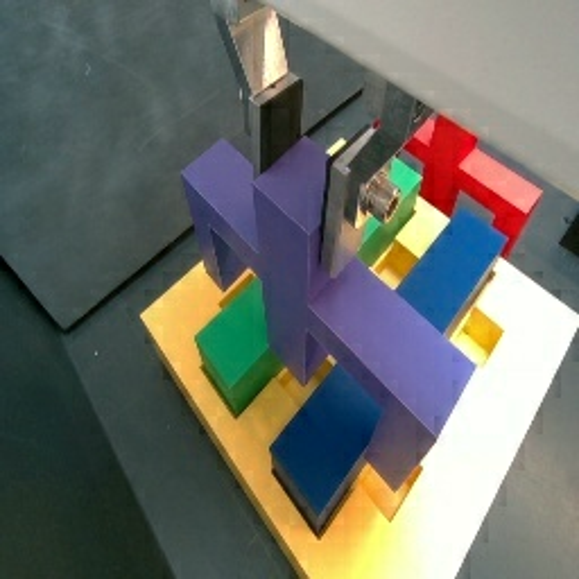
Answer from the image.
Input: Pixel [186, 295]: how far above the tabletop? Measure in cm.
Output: 5.3 cm
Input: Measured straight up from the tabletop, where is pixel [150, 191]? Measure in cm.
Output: 4.0 cm
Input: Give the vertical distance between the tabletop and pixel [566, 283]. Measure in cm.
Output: 0.0 cm
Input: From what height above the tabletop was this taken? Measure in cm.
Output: 26.8 cm
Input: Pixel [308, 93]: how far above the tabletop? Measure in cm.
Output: 3.0 cm
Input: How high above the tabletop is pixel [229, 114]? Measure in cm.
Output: 5.1 cm
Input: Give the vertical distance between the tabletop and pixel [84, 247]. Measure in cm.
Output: 3.6 cm
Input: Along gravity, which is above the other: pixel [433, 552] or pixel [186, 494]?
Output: Pixel [433, 552]
